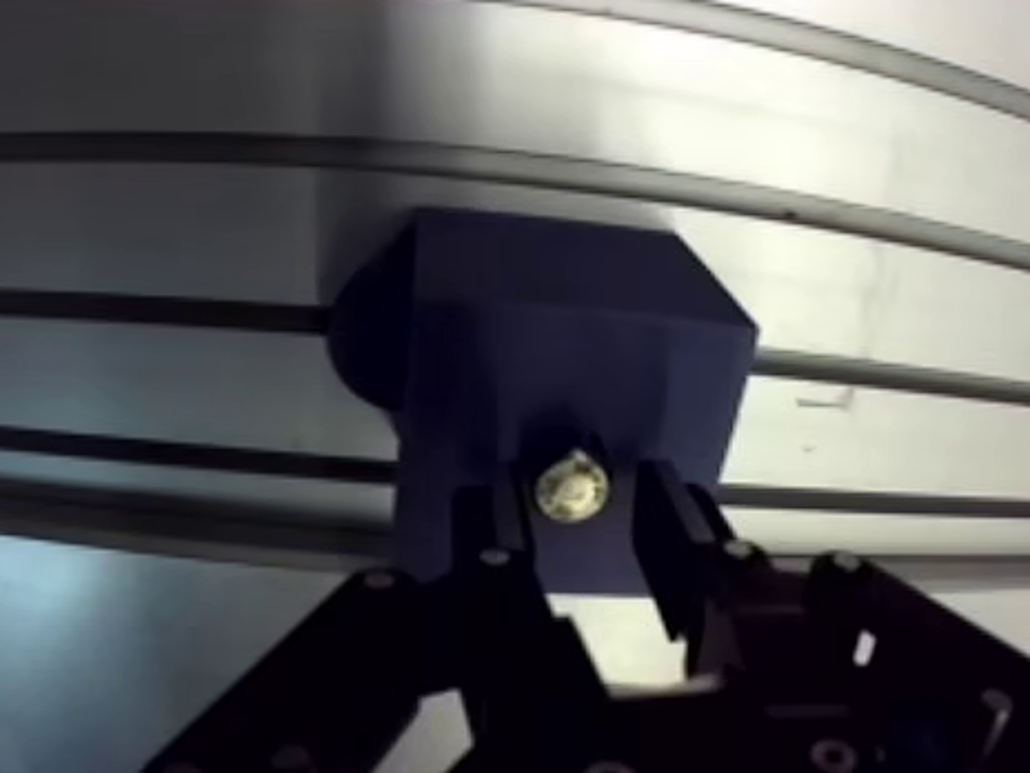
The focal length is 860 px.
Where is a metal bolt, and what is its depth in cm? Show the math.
Pixel: (573, 487)
Endpoints: (547, 516), (598, 464)
Apparent size = sqrt((598 - 547)^2 + (516 - 464)^2) = 73 px
True size: about 1.6 cm
Depth = focal length * true size / apparent size = 860 * 1.6 / 73 = 18.8 cm
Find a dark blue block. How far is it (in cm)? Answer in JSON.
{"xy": [542, 336], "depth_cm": 16.9}
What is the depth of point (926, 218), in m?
0.226
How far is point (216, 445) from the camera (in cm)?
27.1
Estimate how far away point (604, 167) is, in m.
0.227
